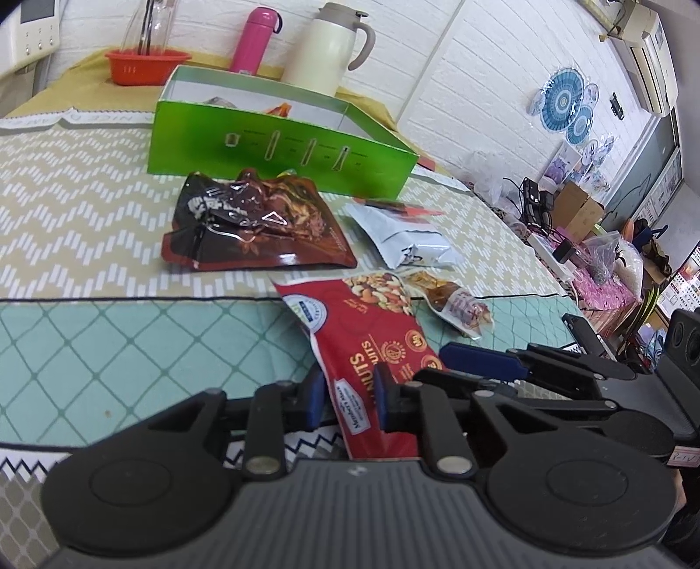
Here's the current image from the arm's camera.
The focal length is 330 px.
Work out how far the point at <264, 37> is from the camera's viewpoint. 50.1 cm from the camera.
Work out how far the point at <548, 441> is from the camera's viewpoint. 6.2 cm from the camera.
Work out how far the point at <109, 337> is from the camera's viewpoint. 12.6 cm from the camera.
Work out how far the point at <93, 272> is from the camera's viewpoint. 14.3 cm from the camera.
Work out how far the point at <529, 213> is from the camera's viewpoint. 109.2 cm from the camera.
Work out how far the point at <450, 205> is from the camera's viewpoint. 48.9 cm from the camera.
